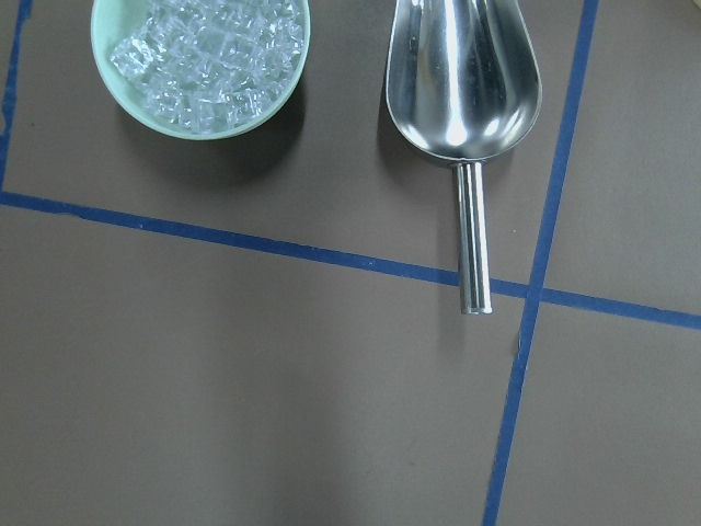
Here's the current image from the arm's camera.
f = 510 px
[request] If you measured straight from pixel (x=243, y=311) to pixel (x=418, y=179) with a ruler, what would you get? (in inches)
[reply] 6.3 in
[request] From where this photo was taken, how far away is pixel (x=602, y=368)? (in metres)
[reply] 0.364 m
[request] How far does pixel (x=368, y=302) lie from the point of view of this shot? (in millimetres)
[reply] 367 mm
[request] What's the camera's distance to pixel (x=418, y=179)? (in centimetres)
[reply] 36.4 cm
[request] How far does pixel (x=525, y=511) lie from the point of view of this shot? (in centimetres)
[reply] 36.8 cm
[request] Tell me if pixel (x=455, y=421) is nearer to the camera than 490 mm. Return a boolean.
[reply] true
